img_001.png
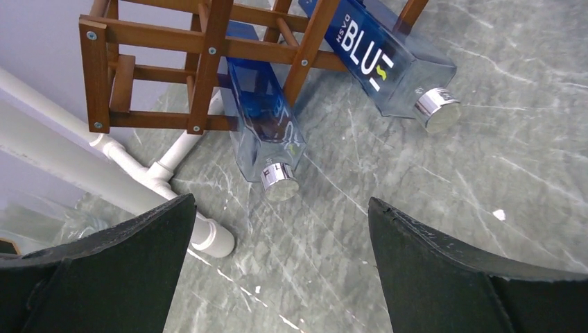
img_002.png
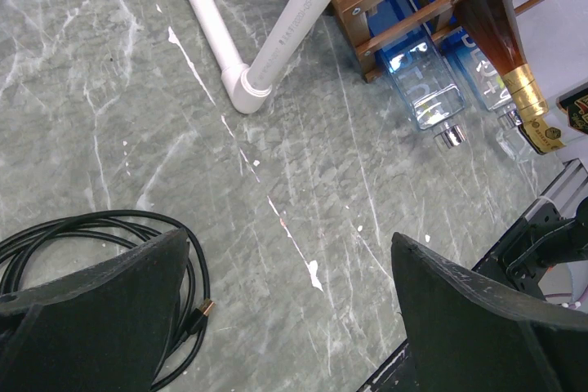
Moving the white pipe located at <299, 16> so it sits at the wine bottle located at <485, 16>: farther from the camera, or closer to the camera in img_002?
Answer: farther
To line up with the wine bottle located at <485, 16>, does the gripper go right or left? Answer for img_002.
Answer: right
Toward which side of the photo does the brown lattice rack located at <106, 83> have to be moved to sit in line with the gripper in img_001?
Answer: right
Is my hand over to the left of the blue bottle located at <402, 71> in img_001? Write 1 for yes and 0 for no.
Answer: 1
